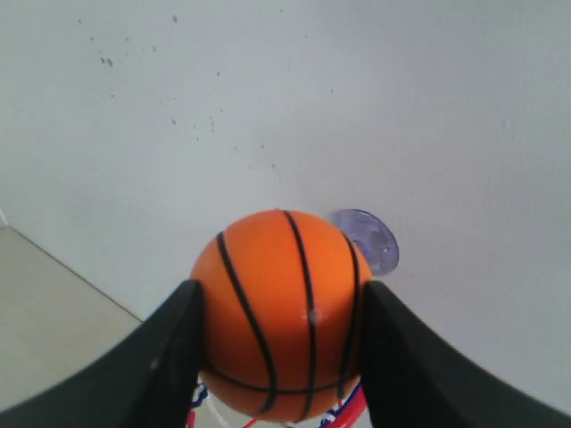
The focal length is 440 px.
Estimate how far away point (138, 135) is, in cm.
33.4
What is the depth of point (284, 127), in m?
0.233
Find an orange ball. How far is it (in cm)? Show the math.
Pixel: (282, 276)
Edge pixels: (205, 305), (359, 326)
Apparent size = sqrt((359 - 205)^2 + (326 - 305)^2) = 155 px
Real size: about 3.8 cm
Distance = focal length * real size / apparent size = 440 * 3.8 / 155 = 10.8 cm
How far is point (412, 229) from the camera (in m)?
0.210
